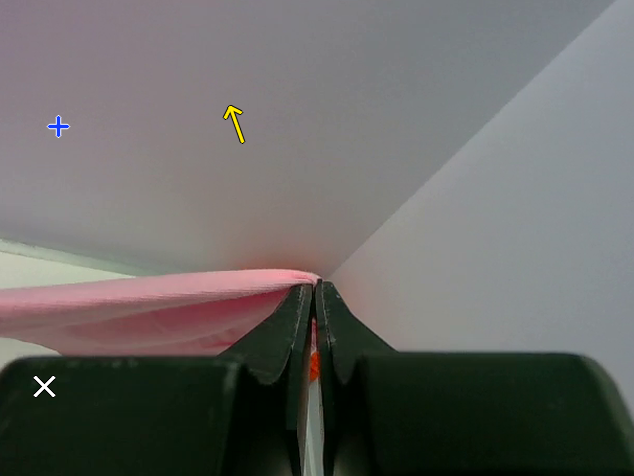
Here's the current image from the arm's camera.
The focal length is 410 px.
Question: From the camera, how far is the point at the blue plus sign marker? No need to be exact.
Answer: 47 cm

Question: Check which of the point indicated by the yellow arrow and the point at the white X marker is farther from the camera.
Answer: the point indicated by the yellow arrow

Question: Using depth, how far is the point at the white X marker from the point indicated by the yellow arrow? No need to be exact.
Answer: 50 cm

